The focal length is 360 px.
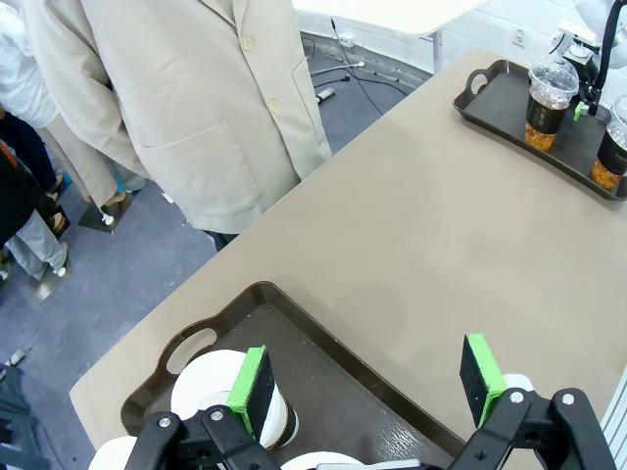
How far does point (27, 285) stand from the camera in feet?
5.77

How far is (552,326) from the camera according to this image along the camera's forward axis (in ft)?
1.28

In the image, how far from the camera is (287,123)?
57.5cm

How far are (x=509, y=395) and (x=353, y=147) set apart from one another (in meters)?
0.58

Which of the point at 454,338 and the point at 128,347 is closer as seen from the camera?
the point at 454,338

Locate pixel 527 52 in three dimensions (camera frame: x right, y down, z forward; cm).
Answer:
(130.1, -114.1, 166.4)

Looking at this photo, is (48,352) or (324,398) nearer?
(324,398)

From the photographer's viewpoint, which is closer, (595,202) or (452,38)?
(595,202)

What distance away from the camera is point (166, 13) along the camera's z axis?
37.4 cm

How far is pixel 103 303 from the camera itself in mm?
1596

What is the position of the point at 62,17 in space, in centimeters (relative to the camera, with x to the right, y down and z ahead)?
(-33.4, -29.7, 31.7)

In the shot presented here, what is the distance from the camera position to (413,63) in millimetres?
2366

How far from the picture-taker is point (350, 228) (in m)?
0.53

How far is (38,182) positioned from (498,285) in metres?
2.81

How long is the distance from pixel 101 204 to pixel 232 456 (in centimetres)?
217.5

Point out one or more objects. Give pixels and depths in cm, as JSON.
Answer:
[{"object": "bench", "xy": [421, 236], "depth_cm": 50.3}, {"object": "dark tray", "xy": [323, 383], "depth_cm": 40.8}]

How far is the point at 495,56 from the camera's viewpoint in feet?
2.48

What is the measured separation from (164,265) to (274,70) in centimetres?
139.7
